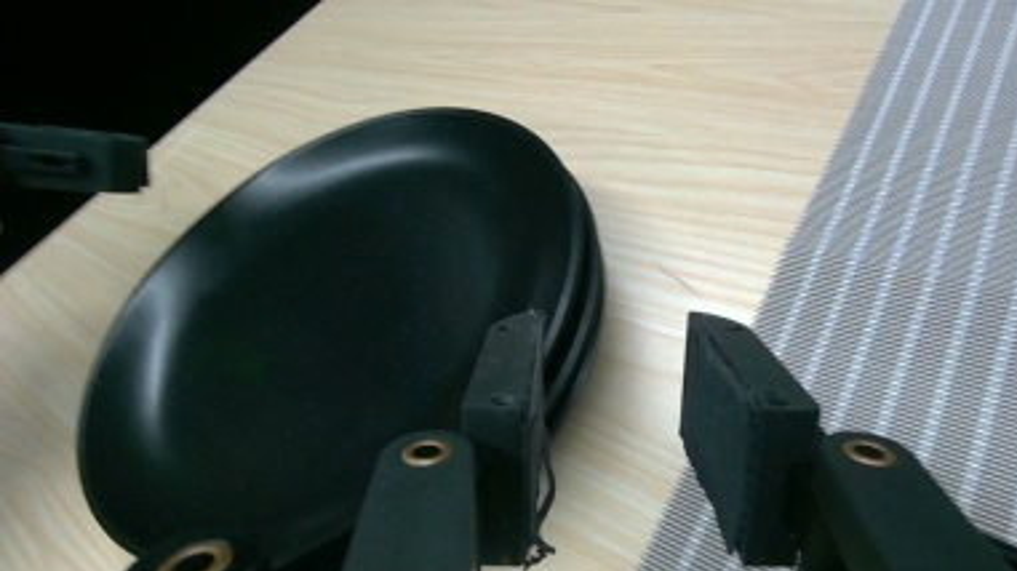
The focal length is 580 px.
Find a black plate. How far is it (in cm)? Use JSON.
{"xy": [305, 321], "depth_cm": 26.6}
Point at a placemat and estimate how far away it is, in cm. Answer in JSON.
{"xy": [946, 313], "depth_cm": 19.7}
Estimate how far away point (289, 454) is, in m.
0.23
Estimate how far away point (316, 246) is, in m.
0.28
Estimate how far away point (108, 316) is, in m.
0.34
